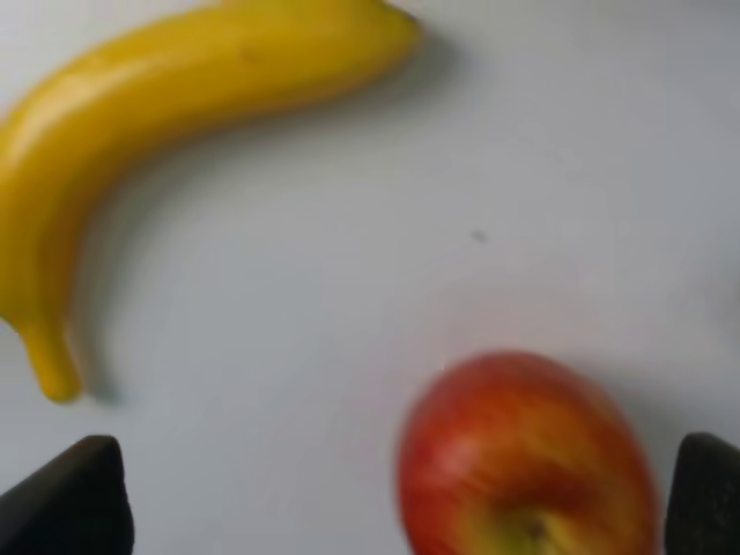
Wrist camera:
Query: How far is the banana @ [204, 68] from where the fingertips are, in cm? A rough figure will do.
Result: Approximately 15 cm.
